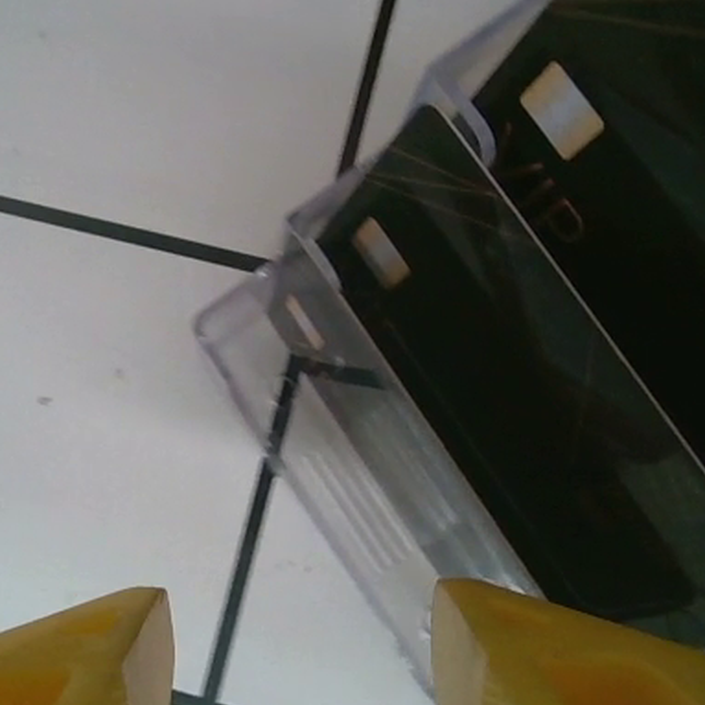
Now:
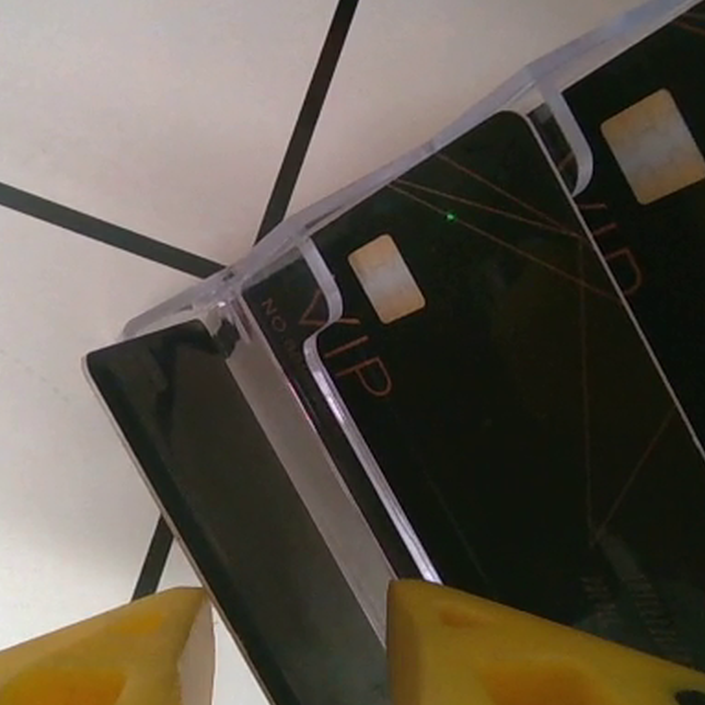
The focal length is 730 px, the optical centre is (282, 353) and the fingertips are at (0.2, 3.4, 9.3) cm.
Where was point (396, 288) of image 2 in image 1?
[387, 261]
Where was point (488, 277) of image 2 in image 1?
[448, 241]
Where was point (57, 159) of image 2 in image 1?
[154, 198]
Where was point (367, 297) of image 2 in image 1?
[369, 270]
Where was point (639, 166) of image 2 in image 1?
[555, 128]
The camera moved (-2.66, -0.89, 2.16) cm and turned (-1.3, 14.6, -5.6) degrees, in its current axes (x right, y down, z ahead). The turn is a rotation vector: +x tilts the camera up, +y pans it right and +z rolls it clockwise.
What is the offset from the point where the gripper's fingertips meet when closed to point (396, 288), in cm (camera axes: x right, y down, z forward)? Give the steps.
In image 1: (387, 261)
Lens distortion: small
Without the rotation = (387, 261) rotated by (1.3, -14.6, 5.6) degrees = (210, 246)
Disparity in x = 210 - 396 = -186 px
Pixels from centre = 210 - 282 = -72 px
Depth = (focal length × move right - pixels from centre × move ahead) / disparity = (730 × (-2.66) - (-72) × 2.16) / (-186) = (-1941.8 - (-155.52)) / (-186) = -1786.28 / (-186) = 9.6 cm
Right of the camera = (x - centre x) × depth / focal length = (396 - 282) × 9.6 / 730 = 1.5 cm
Down from the camera = (y - centre y) × depth / focal length = (288 - 353) × 9.6 / 730 = -0.9 cm
Offset = (right, down, depth) - fingertips = (1.5, -0.9, 9.6) - (0.2, 3.4, 9.3) = (1.3, -4.3, 0.3) cm
Between the fingers? no
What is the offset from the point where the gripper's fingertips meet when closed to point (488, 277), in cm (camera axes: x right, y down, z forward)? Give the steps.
In image 1: (448, 241)
Lens distortion: small
Without the rotation = (448, 241) rotated by (1.3, -14.6, 5.6) degrees = (270, 234)
Disparity in x = 270 - 488 = -218 px
Pixels from centre = 270 - 282 = -12 px
Depth = (focal length × move right - pixels from centre × move ahead) / disparity = (730 × (-2.66) - (-12) × 2.16) / (-218) = (-1941.8 - (-25.92)) / (-218) = -1915.88 / (-218) = 8.8 cm
Right of the camera = (x - centre x) × depth / focal length = (488 - 282) × 8.8 / 730 = 2.5 cm
Down from the camera = (y - centre y) × depth / focal length = (277 - 353) × 8.8 / 730 = -0.9 cm
Offset = (right, down, depth) - fingertips = (2.5, -0.9, 8.8) - (0.2, 3.4, 9.3) = (2.3, -4.3, -0.5) cm
Between the fingers? no
